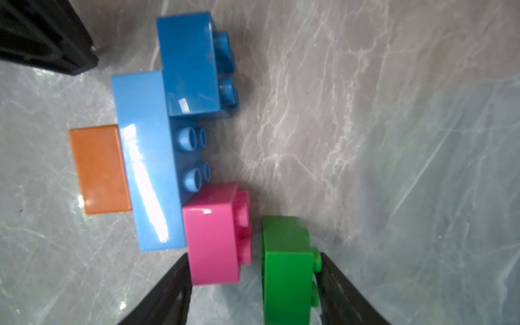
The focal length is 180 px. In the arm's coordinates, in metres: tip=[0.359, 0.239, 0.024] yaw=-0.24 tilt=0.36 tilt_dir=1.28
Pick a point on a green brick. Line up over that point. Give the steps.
Green brick: at (285, 267)
Going straight down, the gripper lands at: (255, 262)
Error right in the image ≈ 0.011 m
Error up in the image ≈ 0.013 m (measured in the arm's xy plane; from this camera angle, the point appears below the landing spot)
Image right, in the arm's axes = (cos(yaw), sin(yaw)) = (cos(-0.24), sin(-0.24)) = (0.971, -0.238)
Image up, in the arm's axes = (-sin(yaw), cos(yaw)) = (0.238, 0.971)
Move = error right × image right + error up × image up = 0.011 × (0.971, -0.238) + 0.013 × (0.238, 0.971) = (0.014, 0.010) m
New position = tip + move = (0.359, 0.239) + (0.014, 0.010) = (0.373, 0.249) m
Length of the move = √(0.014² + 0.010²) = 0.017 m
Lined up already (within 0.02 m)? 0.017 < 0.02, so yes
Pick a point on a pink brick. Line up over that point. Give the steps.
Pink brick: at (213, 233)
Going straight down, the gripper lands at: (255, 262)
Error right in the image ≈ -0.018 m
Error up in the image ≈ 0.026 m
Image right, in the arm's axes = (cos(yaw), sin(yaw)) = (cos(-0.24), sin(-0.24)) = (0.971, -0.238)
Image up, in the arm's axes = (-sin(yaw), cos(yaw)) = (0.238, 0.971)
Move = error right × image right + error up × image up = -0.018 × (0.971, -0.238) + 0.026 × (0.238, 0.971) = (-0.011, 0.030) m
New position = tip + move = (0.359, 0.239) + (-0.011, 0.030) = (0.348, 0.269) m
Length of the move = √((-0.011)² + 0.030²) = 0.032 m
Lined up already (within 0.02 m)? 0.032 ≥ 0.02, so no
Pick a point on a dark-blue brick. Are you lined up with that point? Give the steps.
Dark-blue brick: at (187, 64)
Going straight down, the gripper lands at: (255, 262)
Error right in the image ≈ -0.026 m
Error up in the image ≈ 0.084 m
Image right, in the arm's axes = (cos(yaw), sin(yaw)) = (cos(-0.24), sin(-0.24)) = (0.971, -0.238)
Image up, in the arm's axes = (-sin(yaw), cos(yaw)) = (0.238, 0.971)
Move = error right × image right + error up × image up = -0.026 × (0.971, -0.238) + 0.084 × (0.238, 0.971) = (-0.005, 0.088) m
New position = tip + move = (0.359, 0.239) + (-0.005, 0.088) = (0.354, 0.327) m
Length of the move = √((-0.005)² + 0.088²) = 0.088 m
Lined up (within 0.02 m)? 0.088 ≥ 0.02, so no
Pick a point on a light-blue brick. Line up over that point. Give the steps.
Light-blue brick: at (146, 160)
Going straight down, the gripper lands at: (255, 262)
Error right in the image ≈ -0.043 m
Error up in the image ≈ 0.052 m
Image right, in the arm's axes = (cos(yaw), sin(yaw)) = (cos(-0.24), sin(-0.24)) = (0.971, -0.238)
Image up, in the arm's axes = (-sin(yaw), cos(yaw)) = (0.238, 0.971)
Move = error right × image right + error up × image up = -0.043 × (0.971, -0.238) + 0.052 × (0.238, 0.971) = (-0.029, 0.061) m
New position = tip + move = (0.359, 0.239) + (-0.029, 0.061) = (0.330, 0.300) m
Length of the move = √((-0.029)² + 0.061²) = 0.068 m
Lined up already (within 0.02 m)? 0.068 ≥ 0.02, so no
